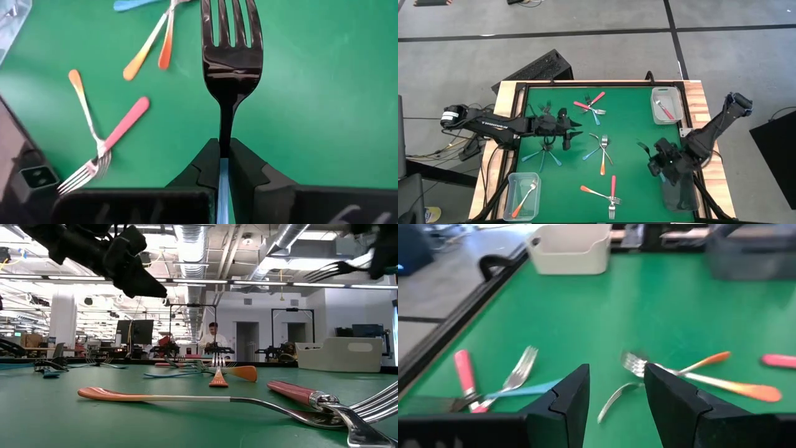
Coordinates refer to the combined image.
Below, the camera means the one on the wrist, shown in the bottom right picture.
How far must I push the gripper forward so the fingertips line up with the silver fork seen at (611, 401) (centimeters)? 11.6 centimeters
